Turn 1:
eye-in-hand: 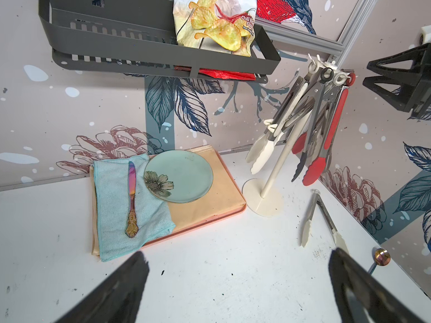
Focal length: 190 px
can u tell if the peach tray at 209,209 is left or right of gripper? Left!
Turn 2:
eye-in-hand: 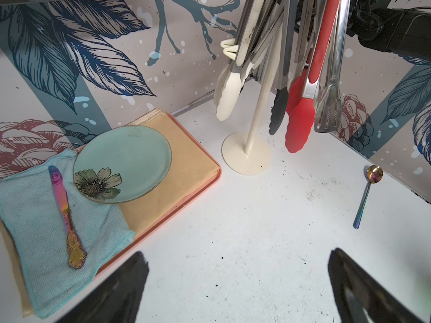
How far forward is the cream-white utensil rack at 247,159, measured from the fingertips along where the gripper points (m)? Around 0.38 meters forward.
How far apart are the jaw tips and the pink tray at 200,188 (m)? Around 0.35 meters, I'd say.
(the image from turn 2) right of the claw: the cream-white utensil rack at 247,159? yes
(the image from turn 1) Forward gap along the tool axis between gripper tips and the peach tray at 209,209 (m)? About 0.34 meters, forward only.
